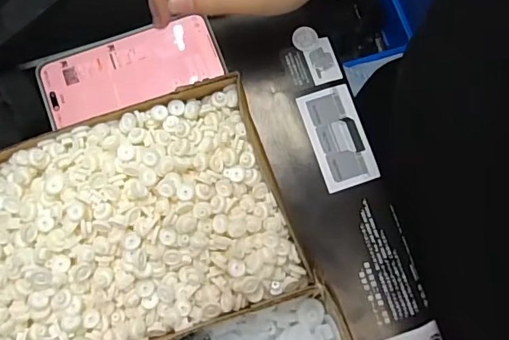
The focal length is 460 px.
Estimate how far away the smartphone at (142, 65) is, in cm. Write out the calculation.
Edges: (43, 98), (216, 44)
Physical size across the view ≈ 16.3 cm
Size in the image = √((216 − 43)² + (98 − 44)²) = 181 px
Distance from the camera = focal length × physical size ÷ size in the image = 460 × 16.3 ÷ 181 = 41.4 cm
